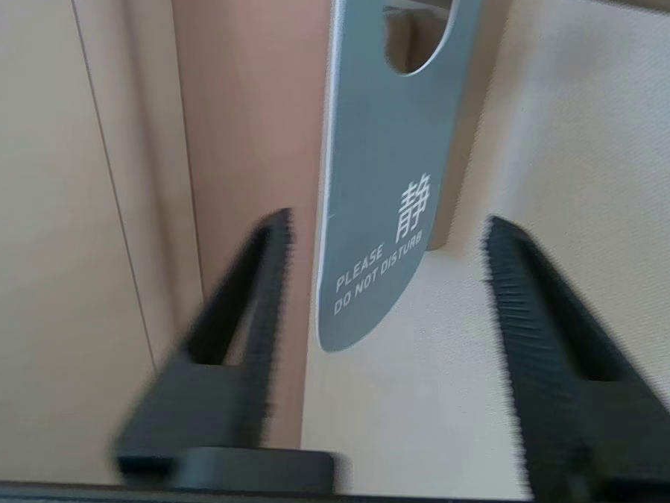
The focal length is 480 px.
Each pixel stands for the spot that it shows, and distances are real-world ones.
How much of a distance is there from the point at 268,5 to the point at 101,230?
338 millimetres

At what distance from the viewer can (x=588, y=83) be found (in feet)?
0.620

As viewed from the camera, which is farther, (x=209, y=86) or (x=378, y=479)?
(x=209, y=86)

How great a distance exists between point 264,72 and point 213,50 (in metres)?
0.101

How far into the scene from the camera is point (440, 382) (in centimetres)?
32.1

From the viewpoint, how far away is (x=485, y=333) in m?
0.277

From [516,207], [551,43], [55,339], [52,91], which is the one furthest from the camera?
[55,339]

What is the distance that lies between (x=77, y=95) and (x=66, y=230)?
0.507 ft

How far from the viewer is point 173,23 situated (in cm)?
55.5

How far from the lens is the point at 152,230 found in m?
0.627

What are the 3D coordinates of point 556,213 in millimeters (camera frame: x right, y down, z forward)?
(103, -17, 220)

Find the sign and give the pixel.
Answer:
(379, 206)

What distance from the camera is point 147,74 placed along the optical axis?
0.549 meters

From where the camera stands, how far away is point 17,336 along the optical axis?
1.881 feet

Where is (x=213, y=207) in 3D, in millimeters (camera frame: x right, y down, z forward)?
(-158, -58, 631)

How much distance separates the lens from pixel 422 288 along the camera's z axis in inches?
12.04

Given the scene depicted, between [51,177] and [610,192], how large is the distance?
0.527 m

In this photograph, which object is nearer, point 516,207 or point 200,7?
point 516,207
